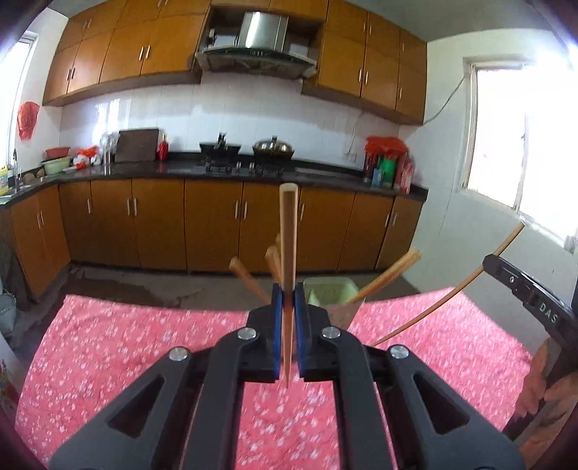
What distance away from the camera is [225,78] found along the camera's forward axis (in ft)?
4.903

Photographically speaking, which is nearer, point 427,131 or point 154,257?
point 154,257

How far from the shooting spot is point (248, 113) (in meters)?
1.674

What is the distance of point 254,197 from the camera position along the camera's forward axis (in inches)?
55.35

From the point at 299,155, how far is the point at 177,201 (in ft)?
3.770

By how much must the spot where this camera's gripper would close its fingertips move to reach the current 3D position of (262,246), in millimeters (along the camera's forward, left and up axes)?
(1439, 176, -40)

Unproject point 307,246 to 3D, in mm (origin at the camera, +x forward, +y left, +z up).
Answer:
(1655, -149, -79)

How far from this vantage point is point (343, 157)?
6.600 feet

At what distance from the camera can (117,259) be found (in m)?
1.335

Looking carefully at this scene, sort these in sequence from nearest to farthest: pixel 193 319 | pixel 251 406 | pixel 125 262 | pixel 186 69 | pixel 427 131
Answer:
1. pixel 251 406
2. pixel 193 319
3. pixel 186 69
4. pixel 125 262
5. pixel 427 131

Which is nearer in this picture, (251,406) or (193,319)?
(251,406)

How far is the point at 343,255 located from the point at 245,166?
3.367 ft

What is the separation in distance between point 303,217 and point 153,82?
1674mm

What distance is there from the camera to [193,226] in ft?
4.552

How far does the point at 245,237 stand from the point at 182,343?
1.184m

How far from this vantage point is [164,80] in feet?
4.029

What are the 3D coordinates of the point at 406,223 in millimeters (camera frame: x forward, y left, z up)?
(1780, -1057, 111)

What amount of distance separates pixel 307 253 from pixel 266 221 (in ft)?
1.369

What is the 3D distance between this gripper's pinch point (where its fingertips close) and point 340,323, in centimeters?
25.5

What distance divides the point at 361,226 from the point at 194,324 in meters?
1.519

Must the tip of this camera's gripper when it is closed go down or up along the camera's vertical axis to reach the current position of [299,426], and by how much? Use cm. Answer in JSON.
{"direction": "down", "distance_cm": 24.5}

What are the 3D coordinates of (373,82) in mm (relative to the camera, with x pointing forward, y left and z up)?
(1410, -709, 1261)

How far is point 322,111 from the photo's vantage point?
5.891ft

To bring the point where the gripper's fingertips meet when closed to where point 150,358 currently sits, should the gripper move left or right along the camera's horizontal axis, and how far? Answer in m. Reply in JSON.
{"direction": "left", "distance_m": 0.240}

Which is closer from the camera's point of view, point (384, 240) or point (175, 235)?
point (175, 235)

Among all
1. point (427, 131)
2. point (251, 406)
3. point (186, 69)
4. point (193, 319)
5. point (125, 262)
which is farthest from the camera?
point (427, 131)

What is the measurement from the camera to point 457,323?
0.478m
